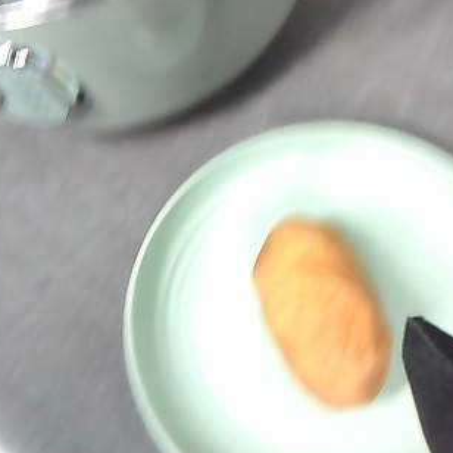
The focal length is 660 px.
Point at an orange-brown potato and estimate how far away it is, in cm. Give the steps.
Pixel: (324, 319)
Edge pixels: (281, 222), (362, 402)
Size in pixels = sqrt((362 - 281)^2 + (402 - 222)^2) = 197 px
Real size: about 8.9 cm
Depth = focal length * real size / size in pixels = 660 * 8.9 / 197 = 29.8 cm
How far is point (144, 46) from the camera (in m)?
0.332
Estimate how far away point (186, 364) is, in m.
0.358
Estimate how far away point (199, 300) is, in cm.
36.6
